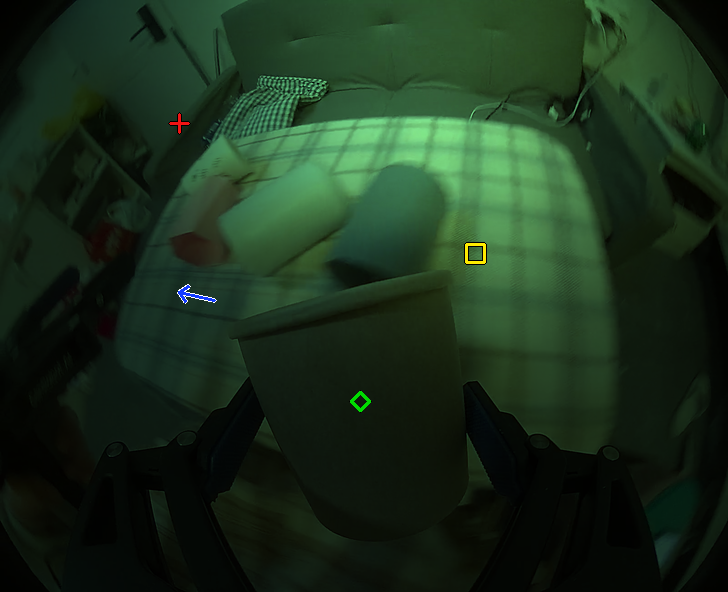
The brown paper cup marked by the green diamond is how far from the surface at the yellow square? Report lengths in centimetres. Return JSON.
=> {"estimate_cm": 20.1}
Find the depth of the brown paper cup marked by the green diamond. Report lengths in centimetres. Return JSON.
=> {"estimate_cm": 7.1}
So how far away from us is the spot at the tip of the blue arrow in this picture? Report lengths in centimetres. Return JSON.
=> {"estimate_cm": 28.5}
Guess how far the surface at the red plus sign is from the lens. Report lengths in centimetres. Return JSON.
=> {"estimate_cm": 66.4}
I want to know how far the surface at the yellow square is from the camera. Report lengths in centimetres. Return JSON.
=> {"estimate_cm": 23.1}
